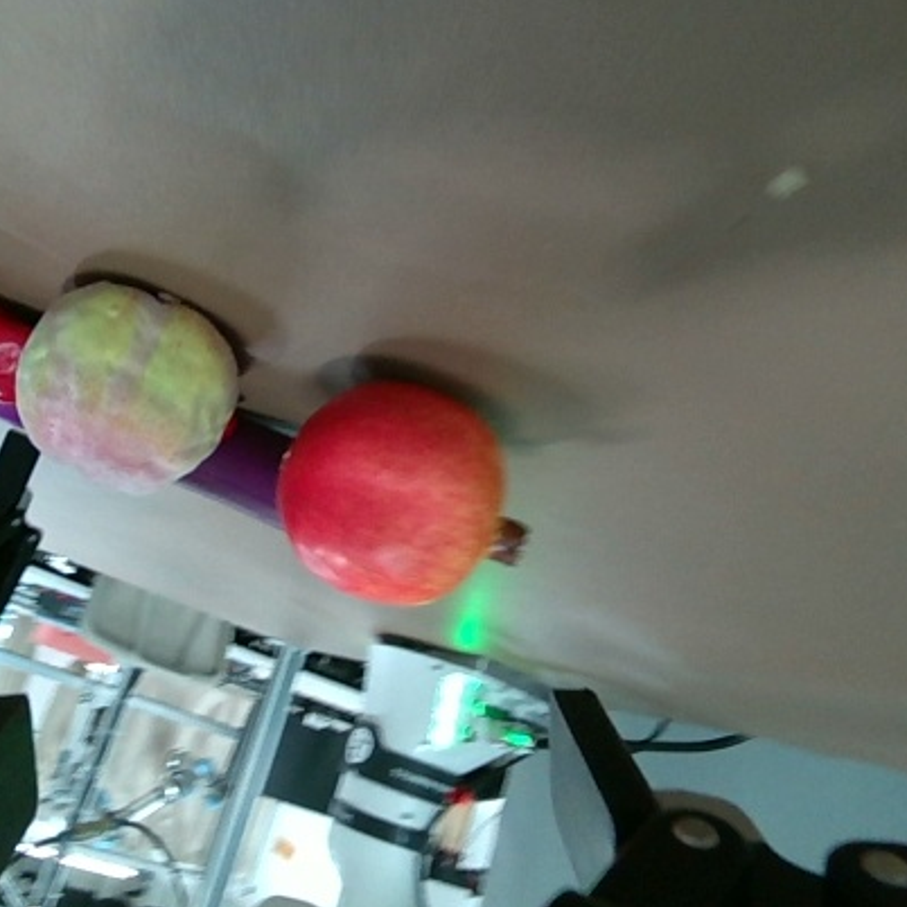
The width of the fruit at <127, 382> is 7.3 centimeters.
